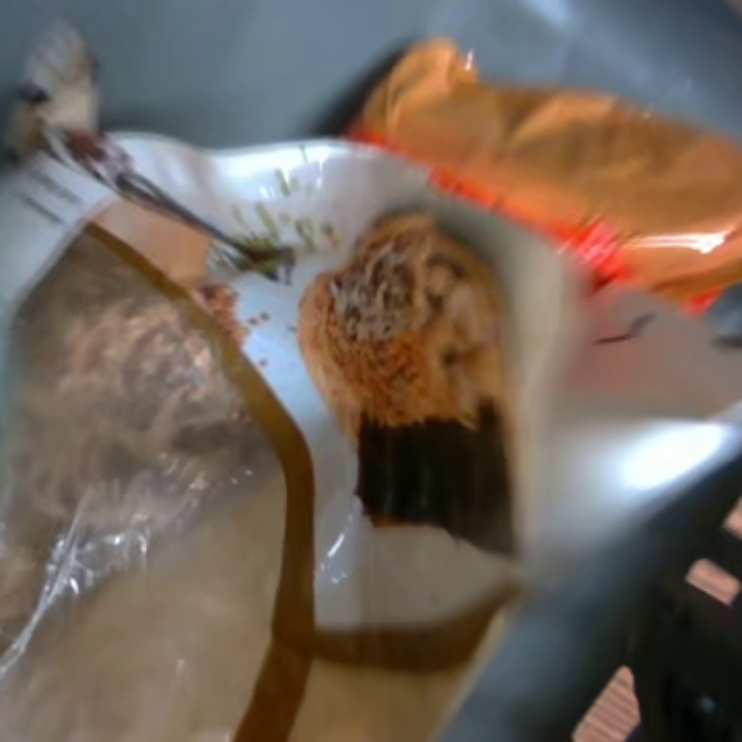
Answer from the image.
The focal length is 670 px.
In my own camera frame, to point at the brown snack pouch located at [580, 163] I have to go up.
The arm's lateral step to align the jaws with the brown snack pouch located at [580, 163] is 2.3 inches to the right.
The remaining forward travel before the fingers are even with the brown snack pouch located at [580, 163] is 2.7 inches.
